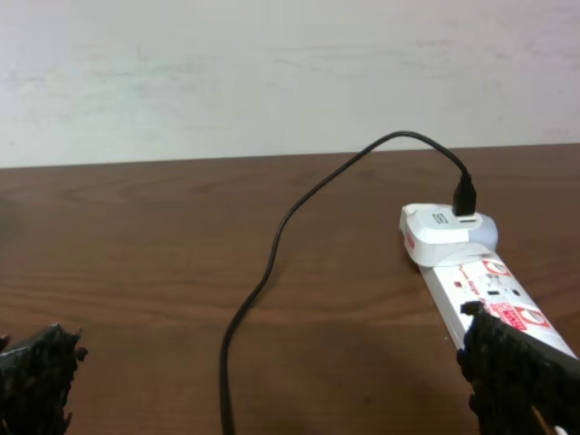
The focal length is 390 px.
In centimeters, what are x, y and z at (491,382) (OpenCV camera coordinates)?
(4.3, 3.6, 8.8)

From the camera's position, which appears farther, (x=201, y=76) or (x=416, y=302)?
(x=201, y=76)

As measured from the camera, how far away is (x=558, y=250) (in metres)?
0.389

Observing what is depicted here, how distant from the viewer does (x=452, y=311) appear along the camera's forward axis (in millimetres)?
300

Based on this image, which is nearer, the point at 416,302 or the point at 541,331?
the point at 541,331

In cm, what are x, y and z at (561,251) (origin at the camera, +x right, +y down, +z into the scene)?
(25.3, 3.2, 38.7)

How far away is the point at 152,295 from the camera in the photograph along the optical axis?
35.3 centimetres

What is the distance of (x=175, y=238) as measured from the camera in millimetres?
431

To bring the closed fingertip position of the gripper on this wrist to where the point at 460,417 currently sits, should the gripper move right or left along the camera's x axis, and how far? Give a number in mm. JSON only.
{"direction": "right", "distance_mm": 113}

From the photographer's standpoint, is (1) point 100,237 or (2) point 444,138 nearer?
(1) point 100,237

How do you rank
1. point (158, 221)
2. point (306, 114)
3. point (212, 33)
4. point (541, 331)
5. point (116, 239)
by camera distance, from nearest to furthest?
point (541, 331) → point (116, 239) → point (158, 221) → point (212, 33) → point (306, 114)

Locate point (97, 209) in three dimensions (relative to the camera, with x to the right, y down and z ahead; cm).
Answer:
(-25.3, -1.0, 49.5)

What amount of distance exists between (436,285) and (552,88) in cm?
41.1

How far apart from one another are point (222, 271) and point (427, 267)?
187 mm

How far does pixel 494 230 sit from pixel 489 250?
0.017 metres

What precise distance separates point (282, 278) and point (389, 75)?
0.346 metres

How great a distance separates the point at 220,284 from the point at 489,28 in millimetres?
475

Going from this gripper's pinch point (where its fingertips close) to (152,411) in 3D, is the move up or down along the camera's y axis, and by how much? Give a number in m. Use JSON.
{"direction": "down", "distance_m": 0.096}

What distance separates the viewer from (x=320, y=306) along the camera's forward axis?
0.337m

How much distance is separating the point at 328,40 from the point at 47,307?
461 mm

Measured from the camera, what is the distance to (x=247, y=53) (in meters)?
0.536

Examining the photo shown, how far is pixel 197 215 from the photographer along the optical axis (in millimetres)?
470

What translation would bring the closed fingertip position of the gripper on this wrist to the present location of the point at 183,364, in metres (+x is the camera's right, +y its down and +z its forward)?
(-0.072, 0.076, 0.194)

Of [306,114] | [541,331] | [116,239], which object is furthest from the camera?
[306,114]

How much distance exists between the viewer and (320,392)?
0.267 metres

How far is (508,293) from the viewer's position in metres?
0.301

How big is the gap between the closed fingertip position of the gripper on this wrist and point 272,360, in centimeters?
20.9
